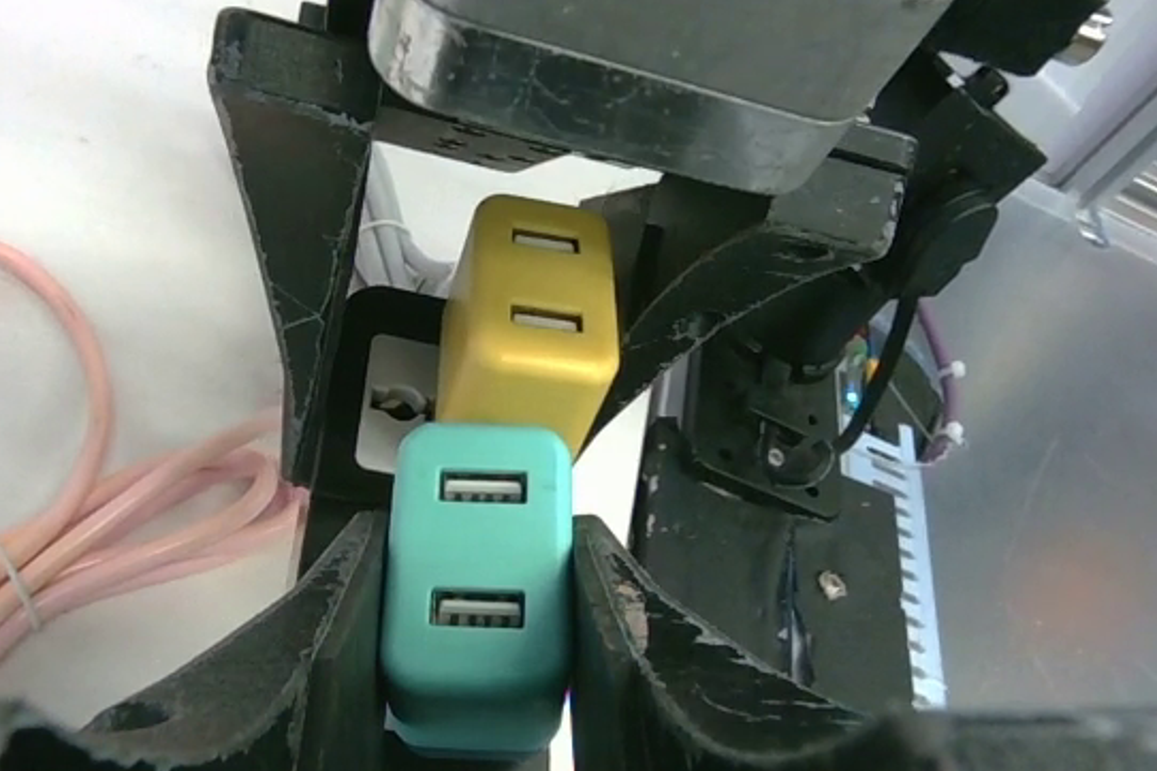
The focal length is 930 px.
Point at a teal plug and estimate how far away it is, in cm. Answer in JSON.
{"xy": [479, 618], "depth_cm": 12.2}
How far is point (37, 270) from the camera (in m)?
0.312
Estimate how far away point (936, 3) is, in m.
0.067
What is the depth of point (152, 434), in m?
0.298
